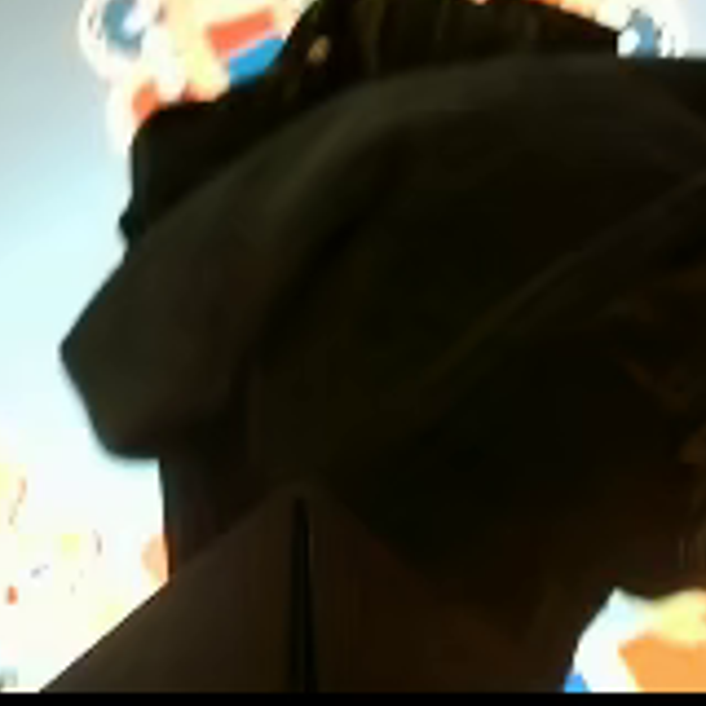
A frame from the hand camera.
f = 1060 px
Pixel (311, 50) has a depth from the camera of 455 millimetres.
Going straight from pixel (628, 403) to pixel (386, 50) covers 170 millimetres.
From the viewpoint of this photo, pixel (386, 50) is 428 millimetres away.
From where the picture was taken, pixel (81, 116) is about 524 millimetres away.
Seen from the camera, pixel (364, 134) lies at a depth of 348 millimetres.
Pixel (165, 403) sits 372 millimetres from the camera.
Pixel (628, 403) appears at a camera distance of 371 millimetres.
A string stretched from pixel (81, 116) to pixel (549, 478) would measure 301 millimetres.
